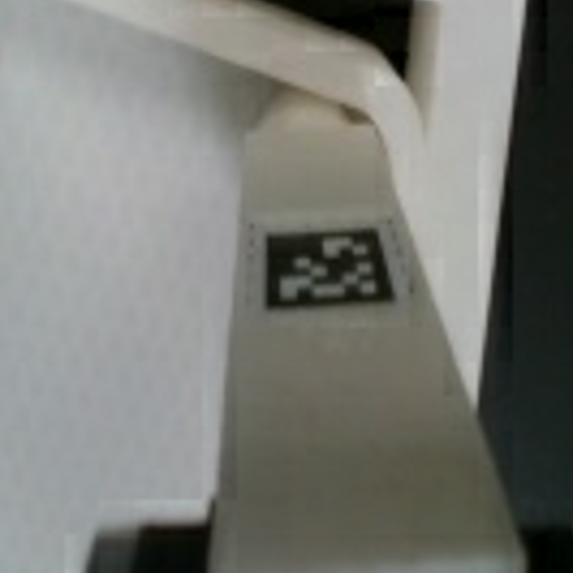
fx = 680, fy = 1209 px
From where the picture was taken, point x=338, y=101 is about 0.16 m away.
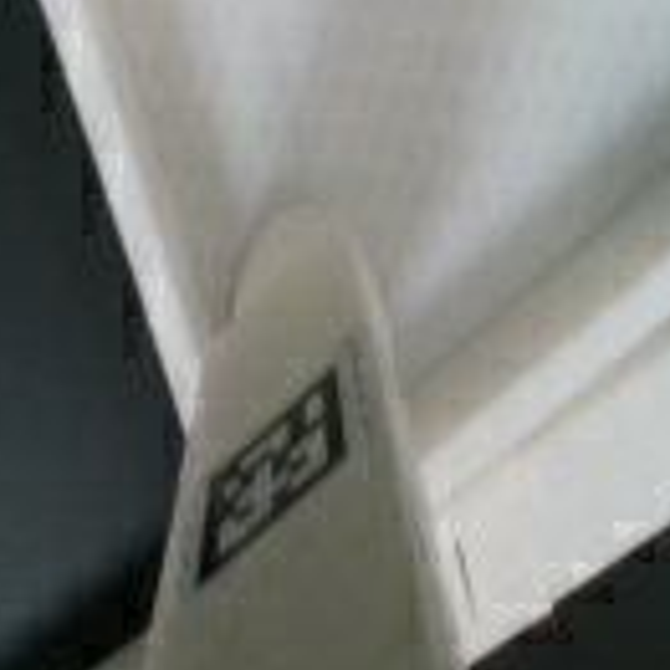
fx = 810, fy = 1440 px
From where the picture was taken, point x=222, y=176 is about 0.18 m away.
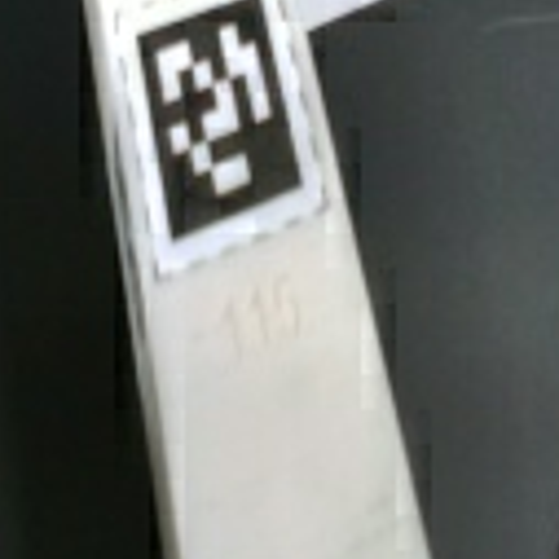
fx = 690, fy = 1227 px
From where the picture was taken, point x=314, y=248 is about 0.10 m away.
